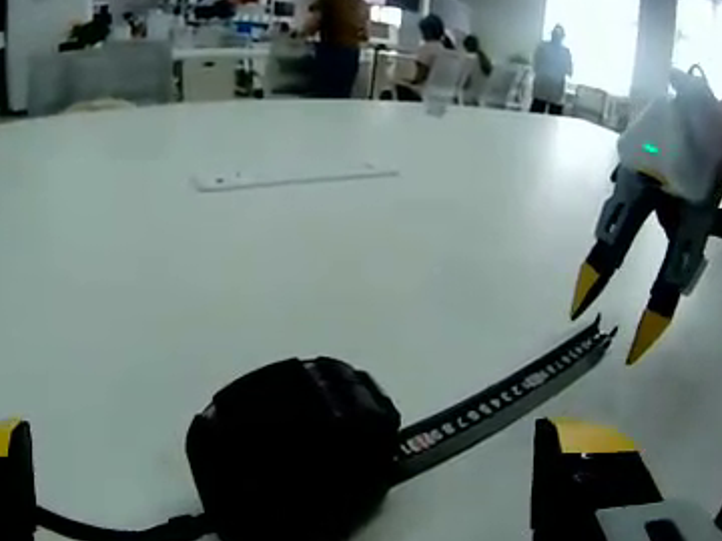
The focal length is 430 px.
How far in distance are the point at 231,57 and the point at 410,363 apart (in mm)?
3459

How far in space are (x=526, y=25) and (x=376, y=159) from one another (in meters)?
6.011

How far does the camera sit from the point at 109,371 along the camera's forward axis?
23.0 centimetres

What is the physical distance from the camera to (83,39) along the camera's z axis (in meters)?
2.803

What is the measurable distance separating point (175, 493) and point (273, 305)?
16.9 centimetres

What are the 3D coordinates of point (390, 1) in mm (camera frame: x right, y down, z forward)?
(388, -2814, 3834)

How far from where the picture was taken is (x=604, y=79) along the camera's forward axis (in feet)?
14.649

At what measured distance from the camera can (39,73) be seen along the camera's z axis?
0.864 meters

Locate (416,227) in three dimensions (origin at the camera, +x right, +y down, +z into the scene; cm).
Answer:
(6.2, -4.7, 47.2)

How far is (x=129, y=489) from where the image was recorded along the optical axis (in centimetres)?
16.8

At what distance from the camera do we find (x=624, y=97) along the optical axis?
4266 mm

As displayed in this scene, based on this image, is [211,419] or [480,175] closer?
[211,419]

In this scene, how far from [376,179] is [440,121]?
0.564 m

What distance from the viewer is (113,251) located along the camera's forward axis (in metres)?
0.345

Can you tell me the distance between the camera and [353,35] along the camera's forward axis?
117.50 inches

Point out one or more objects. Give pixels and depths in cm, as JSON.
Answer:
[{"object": "case", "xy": [293, 459], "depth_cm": 13.3}]

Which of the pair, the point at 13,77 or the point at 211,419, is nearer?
the point at 211,419

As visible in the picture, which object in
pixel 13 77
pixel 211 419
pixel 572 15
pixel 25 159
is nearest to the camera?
pixel 211 419
